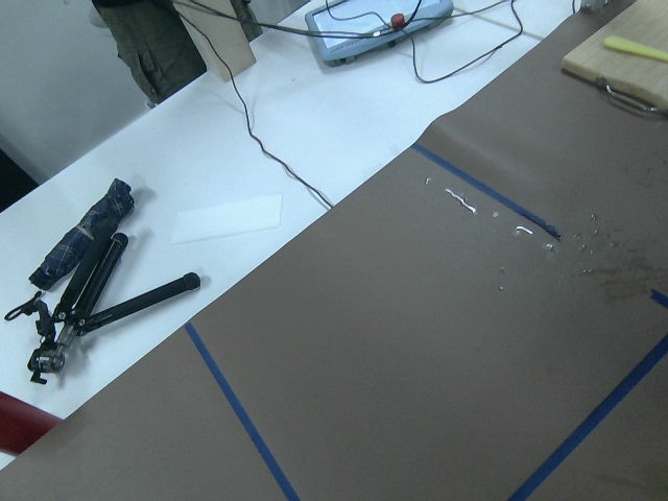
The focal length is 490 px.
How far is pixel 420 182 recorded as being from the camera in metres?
0.664

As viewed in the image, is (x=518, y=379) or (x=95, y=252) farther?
(x=95, y=252)

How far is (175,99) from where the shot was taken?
1.160 metres

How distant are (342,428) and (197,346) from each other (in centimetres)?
22.0

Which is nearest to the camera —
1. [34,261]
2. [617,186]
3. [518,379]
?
[518,379]

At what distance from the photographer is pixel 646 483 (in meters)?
0.404

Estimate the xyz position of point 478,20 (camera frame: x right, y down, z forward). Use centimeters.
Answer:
(29.9, -48.5, 100.8)

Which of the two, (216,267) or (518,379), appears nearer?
(518,379)

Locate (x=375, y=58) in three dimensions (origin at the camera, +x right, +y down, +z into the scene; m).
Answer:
(0.086, -0.412, 1.029)

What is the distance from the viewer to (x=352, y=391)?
20.52 inches

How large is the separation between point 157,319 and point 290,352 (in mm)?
320

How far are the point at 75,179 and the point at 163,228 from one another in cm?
33.7

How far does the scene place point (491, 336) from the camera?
514 mm

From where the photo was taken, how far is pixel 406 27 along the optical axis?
1.008 metres

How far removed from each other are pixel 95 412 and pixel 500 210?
557 millimetres

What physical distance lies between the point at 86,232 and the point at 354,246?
0.548m

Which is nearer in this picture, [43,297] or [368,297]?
[368,297]

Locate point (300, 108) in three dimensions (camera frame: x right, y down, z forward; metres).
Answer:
(-0.072, -0.302, 1.008)

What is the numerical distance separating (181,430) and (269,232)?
0.373m

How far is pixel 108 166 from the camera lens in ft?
3.545

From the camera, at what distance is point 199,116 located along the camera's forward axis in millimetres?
1093

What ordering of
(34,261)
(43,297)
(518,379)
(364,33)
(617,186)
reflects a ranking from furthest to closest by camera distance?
(364,33), (34,261), (43,297), (617,186), (518,379)

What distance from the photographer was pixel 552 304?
0.516m
